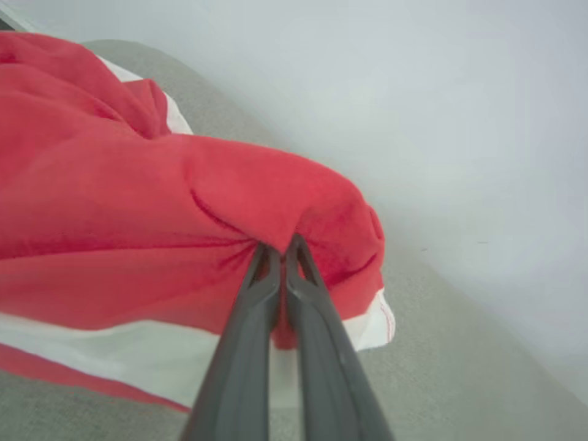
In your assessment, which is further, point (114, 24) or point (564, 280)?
point (564, 280)

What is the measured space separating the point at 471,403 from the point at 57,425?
13.77 inches

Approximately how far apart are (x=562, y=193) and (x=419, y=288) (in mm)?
275

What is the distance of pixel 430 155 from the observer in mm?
447

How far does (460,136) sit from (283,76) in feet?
0.829

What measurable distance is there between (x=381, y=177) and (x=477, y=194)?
14.2 centimetres

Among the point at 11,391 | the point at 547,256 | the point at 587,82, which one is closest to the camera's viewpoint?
the point at 11,391

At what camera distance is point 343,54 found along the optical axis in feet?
1.265

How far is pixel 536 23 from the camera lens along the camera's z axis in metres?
0.319

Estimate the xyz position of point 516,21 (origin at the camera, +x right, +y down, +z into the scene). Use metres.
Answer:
(0.232, -0.207, 0.322)

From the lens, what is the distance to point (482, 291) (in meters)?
0.609

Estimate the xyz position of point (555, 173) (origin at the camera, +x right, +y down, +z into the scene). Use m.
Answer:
(0.353, -0.063, 0.418)

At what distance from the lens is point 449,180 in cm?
46.7

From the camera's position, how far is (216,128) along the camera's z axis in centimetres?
27.6

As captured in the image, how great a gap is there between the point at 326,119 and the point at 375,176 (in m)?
0.122

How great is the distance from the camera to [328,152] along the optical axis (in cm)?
48.6

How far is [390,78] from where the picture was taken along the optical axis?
39.1 cm

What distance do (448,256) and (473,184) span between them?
0.166 m

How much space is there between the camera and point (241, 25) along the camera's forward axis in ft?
1.277

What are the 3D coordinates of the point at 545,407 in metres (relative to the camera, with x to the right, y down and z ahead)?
(0.340, 0.253, 0.397)

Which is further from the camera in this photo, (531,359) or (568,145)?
(531,359)

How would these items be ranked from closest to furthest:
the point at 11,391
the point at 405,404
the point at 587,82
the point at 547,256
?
the point at 11,391 → the point at 405,404 → the point at 587,82 → the point at 547,256
